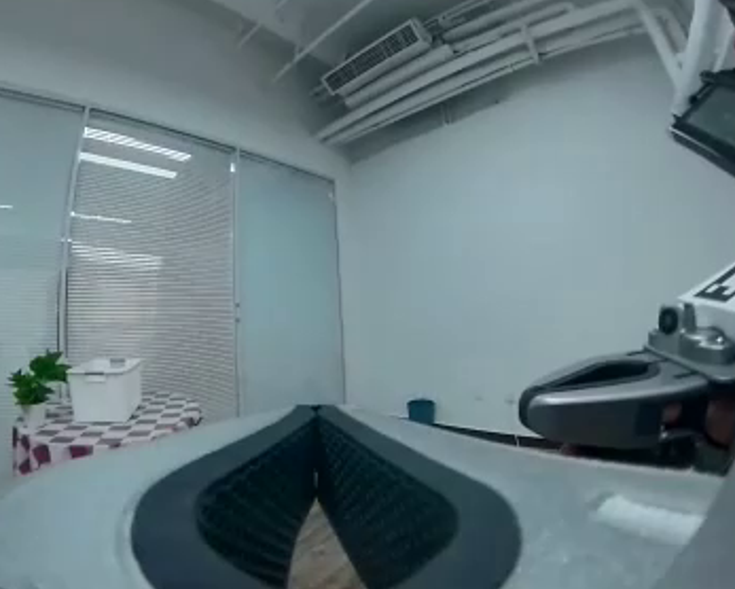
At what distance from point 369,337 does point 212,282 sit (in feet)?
4.974

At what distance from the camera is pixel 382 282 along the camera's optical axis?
291.3 centimetres

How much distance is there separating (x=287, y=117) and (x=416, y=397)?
273.5 centimetres

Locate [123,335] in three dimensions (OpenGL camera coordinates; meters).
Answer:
(-1.365, -0.274, -1.514)

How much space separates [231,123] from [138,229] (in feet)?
3.710

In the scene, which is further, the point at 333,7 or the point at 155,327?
the point at 333,7

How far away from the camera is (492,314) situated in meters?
2.399

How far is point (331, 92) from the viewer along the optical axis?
2310 millimetres

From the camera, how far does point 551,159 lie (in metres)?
2.105

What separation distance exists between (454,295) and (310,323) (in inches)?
47.07

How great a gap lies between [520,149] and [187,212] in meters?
2.484

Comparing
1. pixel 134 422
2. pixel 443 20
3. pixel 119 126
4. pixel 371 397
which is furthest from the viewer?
pixel 371 397

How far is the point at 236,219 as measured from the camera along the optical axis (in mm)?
2137

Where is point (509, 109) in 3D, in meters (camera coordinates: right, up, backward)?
(1.186, 1.449, -2.245)

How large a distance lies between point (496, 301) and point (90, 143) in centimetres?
295.5

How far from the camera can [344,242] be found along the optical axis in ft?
9.909

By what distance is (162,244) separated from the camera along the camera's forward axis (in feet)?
5.610

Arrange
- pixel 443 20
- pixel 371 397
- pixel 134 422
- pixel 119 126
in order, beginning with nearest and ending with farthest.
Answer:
pixel 134 422 < pixel 119 126 < pixel 443 20 < pixel 371 397

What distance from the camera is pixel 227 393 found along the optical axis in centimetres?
201.8

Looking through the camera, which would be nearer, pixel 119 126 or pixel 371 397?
pixel 119 126

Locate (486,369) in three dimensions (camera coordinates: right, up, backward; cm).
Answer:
(91.0, -58.4, -242.7)

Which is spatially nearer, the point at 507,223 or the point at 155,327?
the point at 155,327

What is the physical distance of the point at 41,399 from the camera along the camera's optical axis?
0.832m
